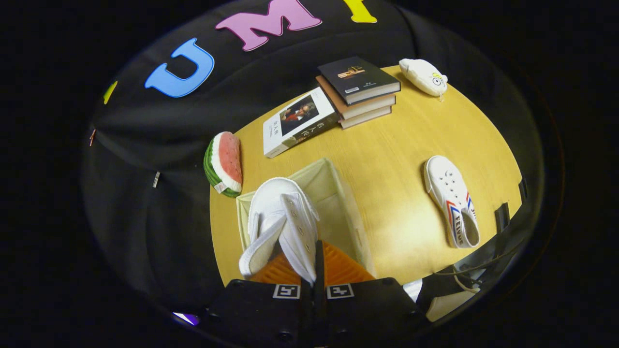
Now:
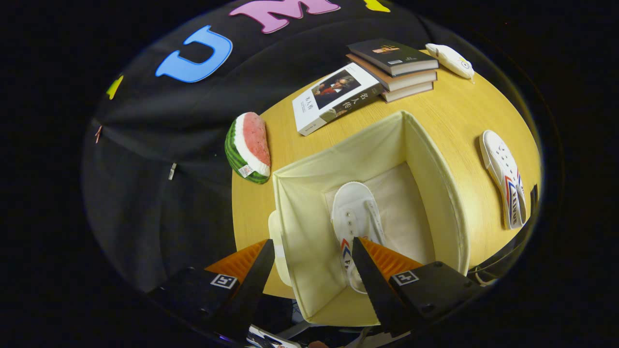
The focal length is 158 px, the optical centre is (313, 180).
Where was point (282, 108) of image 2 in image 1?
[255, 129]
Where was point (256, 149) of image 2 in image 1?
[229, 168]
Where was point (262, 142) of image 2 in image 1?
[234, 162]
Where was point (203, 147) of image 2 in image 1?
[185, 158]
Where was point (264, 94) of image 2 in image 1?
[240, 113]
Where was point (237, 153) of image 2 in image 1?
[213, 171]
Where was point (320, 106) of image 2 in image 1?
[283, 133]
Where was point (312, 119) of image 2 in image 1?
[276, 145]
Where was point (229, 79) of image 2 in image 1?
[210, 97]
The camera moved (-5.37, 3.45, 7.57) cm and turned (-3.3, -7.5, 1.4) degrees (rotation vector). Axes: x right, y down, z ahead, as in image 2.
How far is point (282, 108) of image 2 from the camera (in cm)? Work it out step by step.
Match in image 1: (255, 129)
Lens distortion: too large to triangulate
Depth ≈ 54.1 cm
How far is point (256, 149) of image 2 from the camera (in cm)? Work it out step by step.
Match in image 1: (229, 168)
Lens distortion: too large to triangulate
Depth ≈ 44.1 cm
